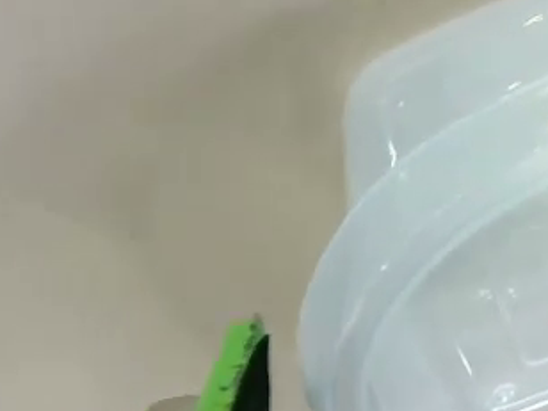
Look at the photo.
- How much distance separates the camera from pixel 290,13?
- 16.0cm.
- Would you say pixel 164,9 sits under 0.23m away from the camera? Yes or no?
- Yes.
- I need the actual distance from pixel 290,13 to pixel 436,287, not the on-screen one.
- 10.1cm.
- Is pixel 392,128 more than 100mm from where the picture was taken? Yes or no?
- Yes.
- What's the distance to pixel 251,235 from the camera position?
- 19.2cm.
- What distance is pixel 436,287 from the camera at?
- 20.5cm.
